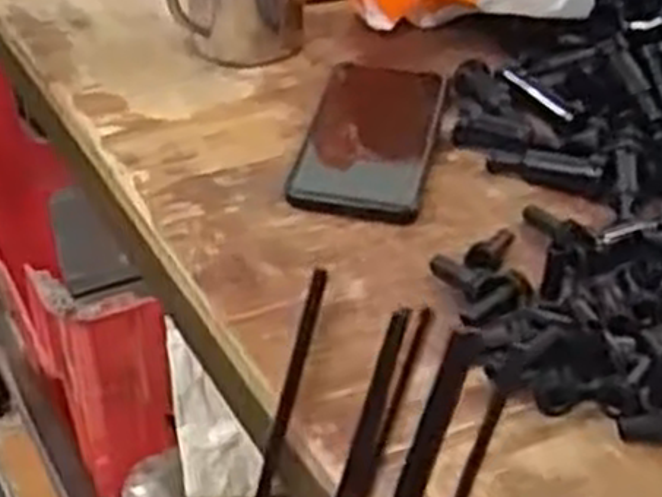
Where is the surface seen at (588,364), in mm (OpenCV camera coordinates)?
(113, 51, 505)

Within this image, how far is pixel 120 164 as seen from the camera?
2.105 ft

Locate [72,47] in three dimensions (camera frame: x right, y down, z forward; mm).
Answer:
(-175, -136, 747)

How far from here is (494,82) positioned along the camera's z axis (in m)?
0.70

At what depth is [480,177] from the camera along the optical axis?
649 millimetres

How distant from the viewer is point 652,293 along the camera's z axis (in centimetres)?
54.8

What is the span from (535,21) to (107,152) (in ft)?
0.96

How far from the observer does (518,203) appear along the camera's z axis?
63.2 centimetres

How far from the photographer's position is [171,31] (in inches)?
30.20

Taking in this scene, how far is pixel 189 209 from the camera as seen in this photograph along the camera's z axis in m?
0.61

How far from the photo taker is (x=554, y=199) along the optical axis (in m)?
0.64

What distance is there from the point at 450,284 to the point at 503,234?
53 millimetres

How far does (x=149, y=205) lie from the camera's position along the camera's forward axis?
61.4cm

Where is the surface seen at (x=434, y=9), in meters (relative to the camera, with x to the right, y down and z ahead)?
(0.071, -0.165, 0.783)
